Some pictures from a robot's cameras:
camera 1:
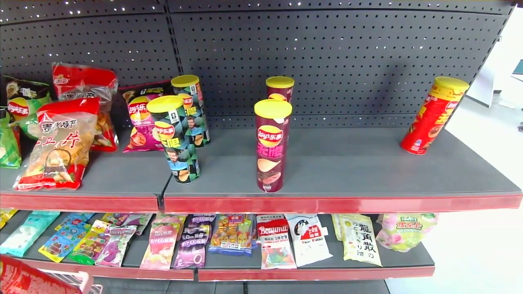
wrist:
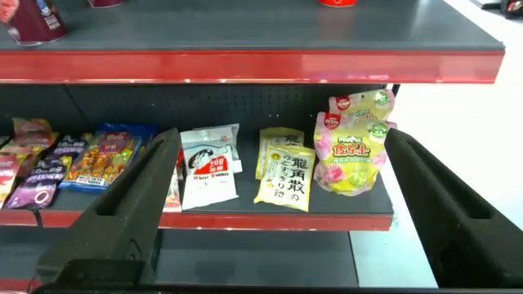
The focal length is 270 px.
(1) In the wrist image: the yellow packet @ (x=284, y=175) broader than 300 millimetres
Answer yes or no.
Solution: No
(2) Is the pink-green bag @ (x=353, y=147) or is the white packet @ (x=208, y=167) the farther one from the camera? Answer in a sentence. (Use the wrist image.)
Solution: Between the pink-green bag @ (x=353, y=147) and the white packet @ (x=208, y=167), the more distant from the lens is the white packet.
